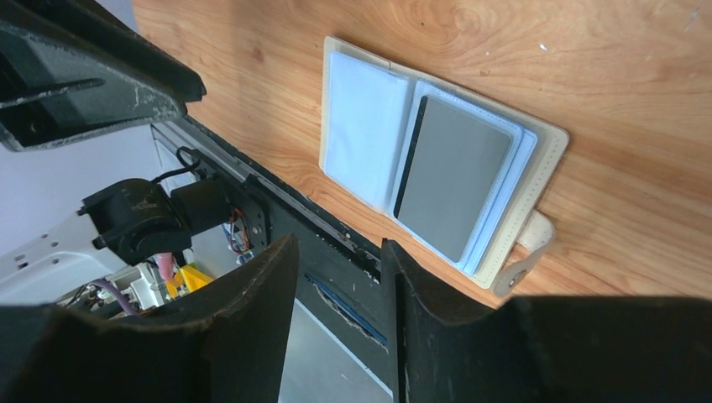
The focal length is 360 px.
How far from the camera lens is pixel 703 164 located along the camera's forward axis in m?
0.125

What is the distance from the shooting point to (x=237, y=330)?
0.071m

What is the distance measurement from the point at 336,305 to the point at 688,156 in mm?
295

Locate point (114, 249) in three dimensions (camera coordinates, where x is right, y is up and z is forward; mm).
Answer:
(-244, -52, 367)

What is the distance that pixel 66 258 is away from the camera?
1.157 feet

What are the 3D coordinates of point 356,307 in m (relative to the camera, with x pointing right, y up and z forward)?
(0.004, -0.102, 0.341)

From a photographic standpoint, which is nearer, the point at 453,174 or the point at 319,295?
the point at 453,174

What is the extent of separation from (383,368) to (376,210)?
171 millimetres

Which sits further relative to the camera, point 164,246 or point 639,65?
point 164,246

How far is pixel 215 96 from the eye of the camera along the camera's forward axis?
409 millimetres

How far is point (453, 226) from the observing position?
8.14 inches

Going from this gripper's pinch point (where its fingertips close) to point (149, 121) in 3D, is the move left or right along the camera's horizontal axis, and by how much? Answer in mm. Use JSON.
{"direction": "left", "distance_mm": 94}

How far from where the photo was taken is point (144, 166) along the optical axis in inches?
27.04

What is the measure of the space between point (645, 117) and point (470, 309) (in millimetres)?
117

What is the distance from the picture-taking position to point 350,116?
231 mm

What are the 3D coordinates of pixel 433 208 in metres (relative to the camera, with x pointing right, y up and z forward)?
(0.048, -0.005, 0.214)

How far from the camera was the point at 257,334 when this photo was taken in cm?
8.5

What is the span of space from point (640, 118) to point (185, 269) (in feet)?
2.648

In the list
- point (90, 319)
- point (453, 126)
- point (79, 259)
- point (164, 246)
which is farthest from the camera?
point (164, 246)

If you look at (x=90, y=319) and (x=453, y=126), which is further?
(x=453, y=126)

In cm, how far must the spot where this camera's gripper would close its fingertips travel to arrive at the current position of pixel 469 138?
8.6

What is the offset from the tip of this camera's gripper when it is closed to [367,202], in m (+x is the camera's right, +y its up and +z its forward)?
(0.017, 0.016, 0.108)

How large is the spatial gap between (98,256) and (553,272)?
403 mm

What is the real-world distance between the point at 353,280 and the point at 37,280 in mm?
305

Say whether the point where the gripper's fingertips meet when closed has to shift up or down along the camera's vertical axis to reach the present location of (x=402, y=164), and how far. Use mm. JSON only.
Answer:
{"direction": "up", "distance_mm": 39}

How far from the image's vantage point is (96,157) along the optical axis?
2.043 feet

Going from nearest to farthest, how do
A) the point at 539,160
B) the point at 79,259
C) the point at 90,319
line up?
the point at 90,319
the point at 539,160
the point at 79,259
